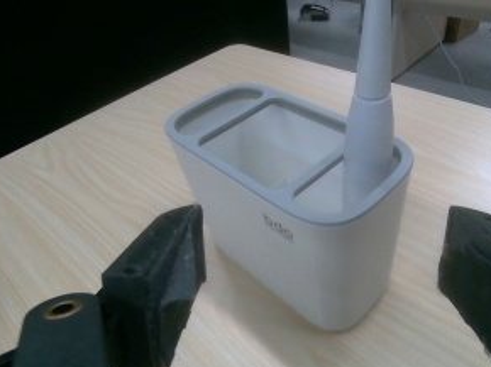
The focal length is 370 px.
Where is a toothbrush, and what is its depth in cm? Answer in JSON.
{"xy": [369, 120], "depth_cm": 16.1}
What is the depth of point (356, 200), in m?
0.19
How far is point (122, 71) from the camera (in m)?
0.96
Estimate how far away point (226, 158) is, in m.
0.26
